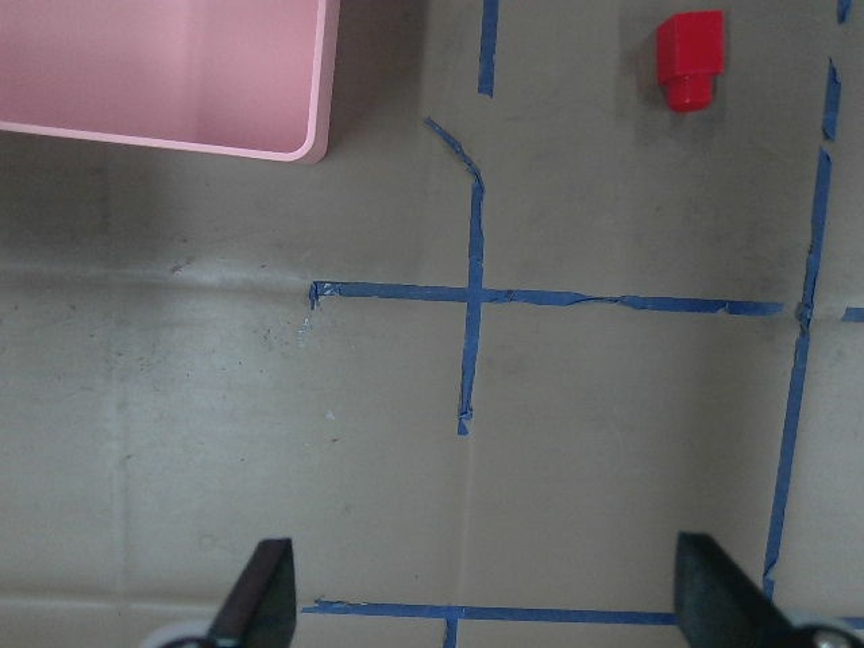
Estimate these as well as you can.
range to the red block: 0.389 m.
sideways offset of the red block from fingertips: 0.147 m to the right.
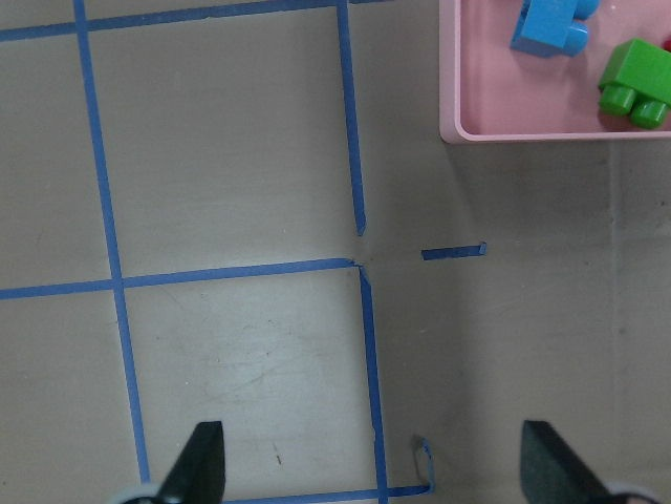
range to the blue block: 0.407 m.
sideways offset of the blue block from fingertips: 0.162 m to the right.
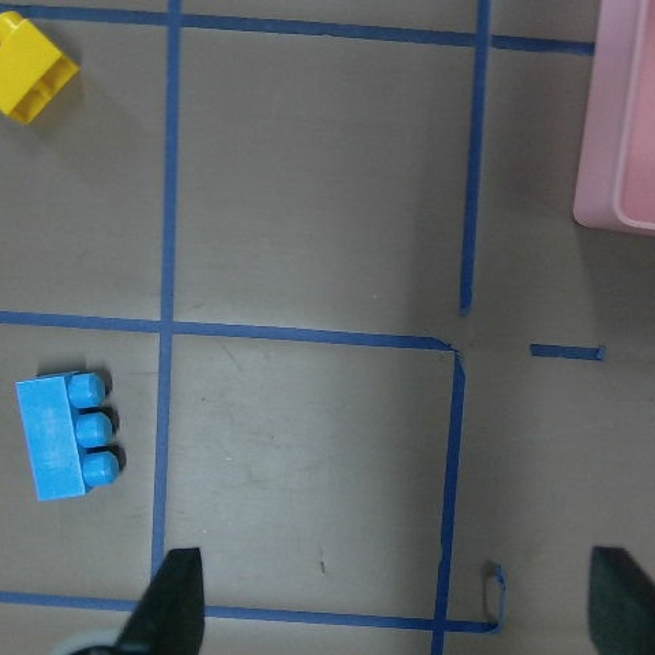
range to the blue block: 0.490 m.
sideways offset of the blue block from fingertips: 0.237 m to the left.
